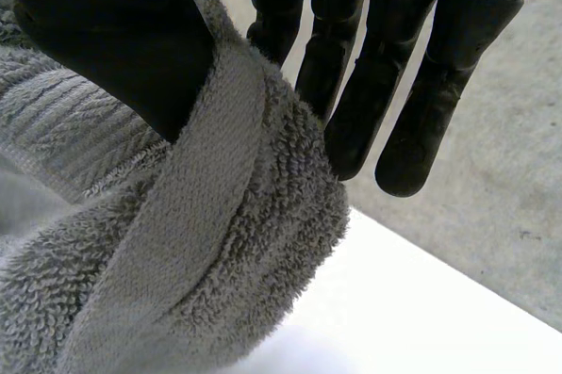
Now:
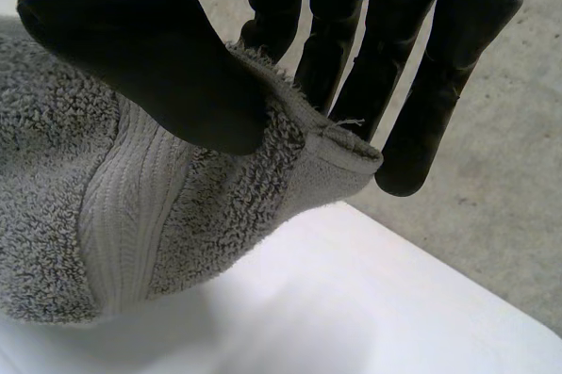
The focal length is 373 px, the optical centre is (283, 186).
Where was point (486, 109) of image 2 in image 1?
[551, 138]
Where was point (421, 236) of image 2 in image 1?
[479, 270]
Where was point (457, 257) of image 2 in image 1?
[519, 293]
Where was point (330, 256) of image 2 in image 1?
[392, 302]
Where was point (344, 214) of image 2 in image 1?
[397, 248]
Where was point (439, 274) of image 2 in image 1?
[503, 313]
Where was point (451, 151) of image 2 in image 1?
[511, 181]
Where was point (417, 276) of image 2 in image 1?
[481, 318]
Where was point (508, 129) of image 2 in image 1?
out of view
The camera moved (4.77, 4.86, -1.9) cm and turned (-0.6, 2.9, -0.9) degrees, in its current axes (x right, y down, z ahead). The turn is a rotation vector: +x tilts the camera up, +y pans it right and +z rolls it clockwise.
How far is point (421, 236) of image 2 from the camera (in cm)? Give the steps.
Same point in image 1: (479, 270)
Lens distortion: small
With the camera's turn undone = (479, 270) rotated by (0.6, -2.9, 0.9) degrees = (454, 267)
Shift in x = 454 - 421 = 33 px
Pixels from centre = 454 - 283 = 171 px
Depth = (focal length * move right - pixels from centre * move ahead) / shift = (373 * 4.77 - 171 * (-1.9)) / 33 = (1779.21 - (-324.9)) / 33 = 2104.11 / 33 = 63.8 cm
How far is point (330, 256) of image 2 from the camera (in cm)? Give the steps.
Same point in image 1: (392, 302)
Lens distortion: small
With the camera's turn undone = (392, 302) rotated by (0.6, -2.9, 0.9) degrees = (370, 298)
Shift in y = 298 - 256 = 42 px
Pixels from centre = 298 - 186 = 112 px
Depth = (focal length * move down - pixels from centre * move ahead) / shift = (373 * 4.86 - 112 * (-1.9)) / 42 = (1812.78 - (-212.8)) / 42 = 2025.58 / 42 = 48.2 cm
